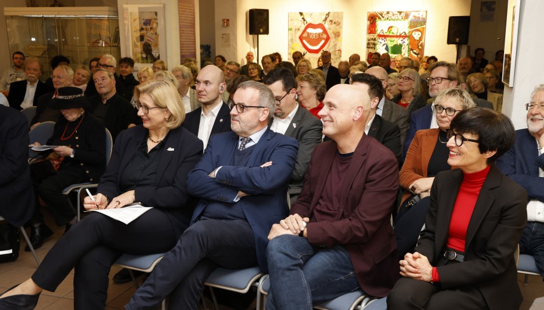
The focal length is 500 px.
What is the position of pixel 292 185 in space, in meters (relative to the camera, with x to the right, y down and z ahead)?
(0.15, 0.22, 3.57)

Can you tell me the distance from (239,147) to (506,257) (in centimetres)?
170

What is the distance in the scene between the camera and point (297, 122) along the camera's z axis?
3889mm

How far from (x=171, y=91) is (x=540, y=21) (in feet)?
8.78

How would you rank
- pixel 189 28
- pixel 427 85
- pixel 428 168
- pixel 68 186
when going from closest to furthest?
pixel 428 168 → pixel 68 186 → pixel 427 85 → pixel 189 28

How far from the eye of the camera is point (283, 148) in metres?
3.09

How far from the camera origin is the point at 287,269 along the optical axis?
243 centimetres

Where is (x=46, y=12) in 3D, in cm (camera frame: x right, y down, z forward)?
(-447, -282, 991)

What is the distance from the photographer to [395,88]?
6500mm

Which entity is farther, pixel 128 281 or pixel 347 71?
pixel 347 71

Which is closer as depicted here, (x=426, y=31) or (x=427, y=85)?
(x=427, y=85)

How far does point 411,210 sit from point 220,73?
7.73 ft

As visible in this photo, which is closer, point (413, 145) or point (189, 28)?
point (413, 145)

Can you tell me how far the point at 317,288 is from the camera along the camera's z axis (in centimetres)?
244

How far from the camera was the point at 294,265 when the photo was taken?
2.45m

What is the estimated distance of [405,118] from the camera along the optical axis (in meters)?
4.73

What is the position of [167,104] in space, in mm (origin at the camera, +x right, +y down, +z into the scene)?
(-702, -344, 3379)

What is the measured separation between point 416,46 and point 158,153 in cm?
1149

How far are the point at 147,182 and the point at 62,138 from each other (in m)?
1.78

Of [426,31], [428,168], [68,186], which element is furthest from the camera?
[426,31]

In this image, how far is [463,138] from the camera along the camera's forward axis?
2334 millimetres

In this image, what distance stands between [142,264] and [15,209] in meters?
1.66

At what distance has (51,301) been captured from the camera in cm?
356
